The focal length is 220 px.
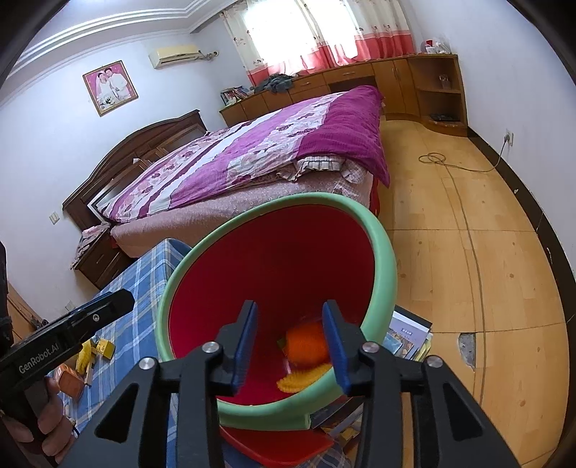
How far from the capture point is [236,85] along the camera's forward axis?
274.4 centimetres

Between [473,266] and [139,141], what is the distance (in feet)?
9.395

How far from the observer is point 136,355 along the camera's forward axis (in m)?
0.213

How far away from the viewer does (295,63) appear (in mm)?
2281

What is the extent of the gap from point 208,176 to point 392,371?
86.3cm

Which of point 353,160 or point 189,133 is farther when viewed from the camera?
point 189,133

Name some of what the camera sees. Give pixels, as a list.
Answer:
- cable (454, 166)
- orange foam net (308, 347)
- red lid (277, 446)
- yellow foam net (302, 376)

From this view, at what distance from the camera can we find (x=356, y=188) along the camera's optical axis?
513mm

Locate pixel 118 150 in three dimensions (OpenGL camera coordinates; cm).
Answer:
(-171.7, 100.9, -156.8)

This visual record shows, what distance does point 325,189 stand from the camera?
1.736 ft

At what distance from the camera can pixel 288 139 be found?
650mm

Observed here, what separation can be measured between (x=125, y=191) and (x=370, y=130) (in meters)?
1.990

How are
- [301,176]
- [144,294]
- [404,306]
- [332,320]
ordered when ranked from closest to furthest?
[332,320] < [144,294] < [301,176] < [404,306]

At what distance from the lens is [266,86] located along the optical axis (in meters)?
2.344

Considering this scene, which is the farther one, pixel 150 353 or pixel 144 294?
pixel 144 294

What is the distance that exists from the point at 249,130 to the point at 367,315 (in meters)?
1.693

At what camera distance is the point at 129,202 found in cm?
141.4

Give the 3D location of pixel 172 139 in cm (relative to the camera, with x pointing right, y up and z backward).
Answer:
(-137.7, 131.4, -211.6)
